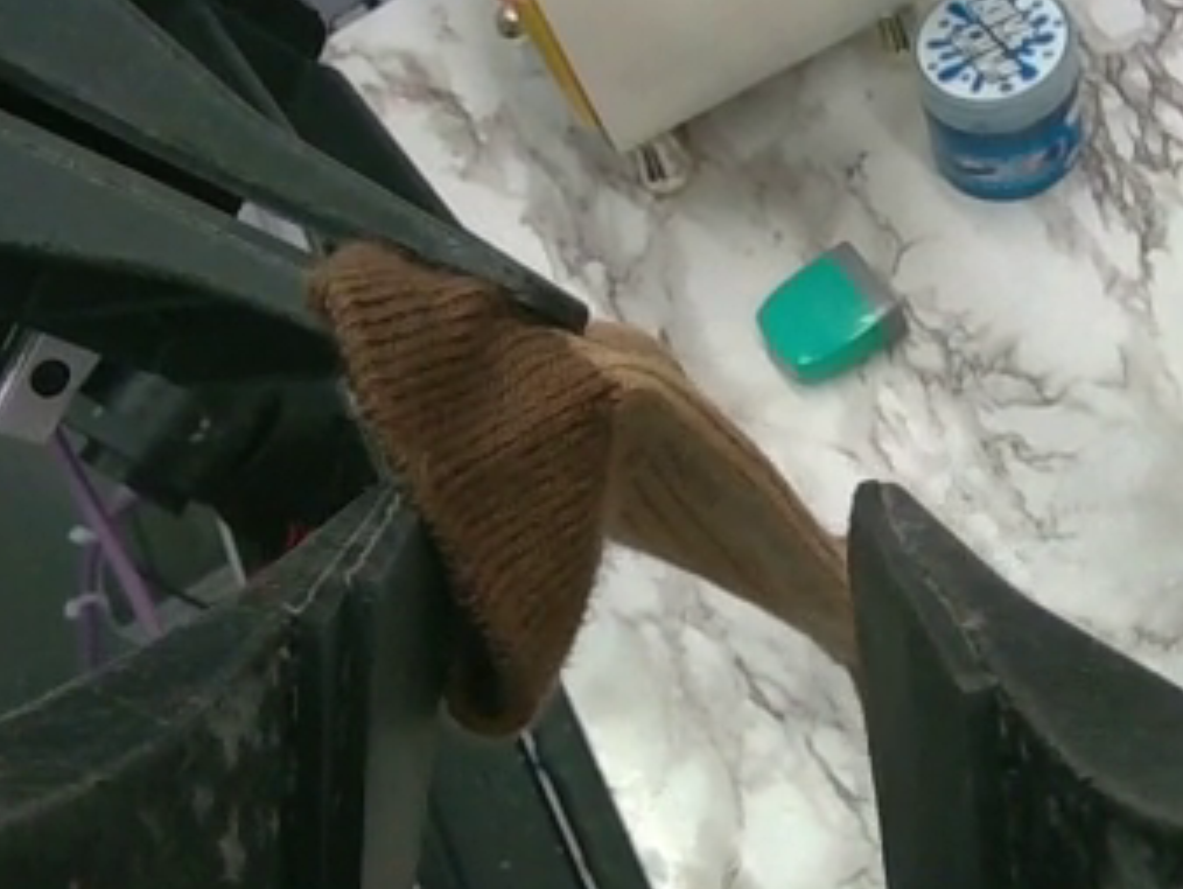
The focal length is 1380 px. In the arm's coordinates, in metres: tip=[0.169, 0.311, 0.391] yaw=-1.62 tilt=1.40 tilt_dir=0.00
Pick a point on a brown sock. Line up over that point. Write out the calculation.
Brown sock: at (540, 442)
Going straight down, the gripper lands at: (642, 511)
Gap right in the image ≈ -0.008 m
Gap up in the image ≈ 0.004 m
Image right, in the arm's axes = (cos(yaw), sin(yaw)) = (cos(-1.62), sin(-1.62)) = (-0.049, -0.999)
Image up, in the arm's axes = (-sin(yaw), cos(yaw)) = (0.999, -0.049)
Move = gap right × image right + gap up × image up = -0.008 × (-0.049, -0.999) + 0.004 × (0.999, -0.049) = (0.004, 0.008) m
New position = tip + move = (0.169, 0.311) + (0.004, 0.008) = (0.173, 0.319) m
Distance to move = √(0.004² + 0.008²) = 0.009 m
Already lined up (within 0.02 m)? 0.009 < 0.02, so yes
